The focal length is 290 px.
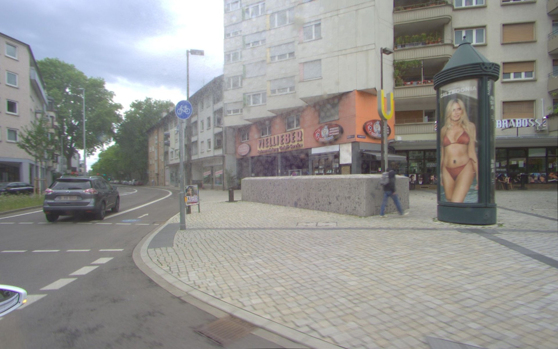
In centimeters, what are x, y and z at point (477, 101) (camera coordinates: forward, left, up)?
(803, -559, 212)

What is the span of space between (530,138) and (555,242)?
55.7ft

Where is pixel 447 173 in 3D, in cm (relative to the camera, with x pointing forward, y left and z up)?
(856, -505, 18)

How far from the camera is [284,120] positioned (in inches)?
1027

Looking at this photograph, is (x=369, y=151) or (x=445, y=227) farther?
(x=369, y=151)

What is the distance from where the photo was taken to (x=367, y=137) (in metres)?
20.0

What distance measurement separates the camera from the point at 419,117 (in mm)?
23767

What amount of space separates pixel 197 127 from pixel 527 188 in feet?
130

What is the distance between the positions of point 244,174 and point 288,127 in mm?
10423

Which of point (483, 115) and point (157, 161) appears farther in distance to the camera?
point (157, 161)

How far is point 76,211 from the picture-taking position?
10.3 metres

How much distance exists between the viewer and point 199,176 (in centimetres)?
4418

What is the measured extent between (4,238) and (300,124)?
1979 centimetres

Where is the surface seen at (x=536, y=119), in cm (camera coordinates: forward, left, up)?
(2068, -1867, 417)

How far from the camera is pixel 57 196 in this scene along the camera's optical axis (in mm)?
10109

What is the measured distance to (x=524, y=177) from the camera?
67.0 feet

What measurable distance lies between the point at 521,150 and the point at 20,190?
1374 inches

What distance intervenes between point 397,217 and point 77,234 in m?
10.1

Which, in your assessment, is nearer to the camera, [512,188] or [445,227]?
[445,227]

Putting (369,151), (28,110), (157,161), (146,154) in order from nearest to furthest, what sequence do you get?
(369,151) < (28,110) < (157,161) < (146,154)

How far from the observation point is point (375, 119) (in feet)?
67.2

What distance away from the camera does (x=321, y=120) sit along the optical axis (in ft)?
72.9

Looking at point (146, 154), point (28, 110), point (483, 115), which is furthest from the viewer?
point (146, 154)
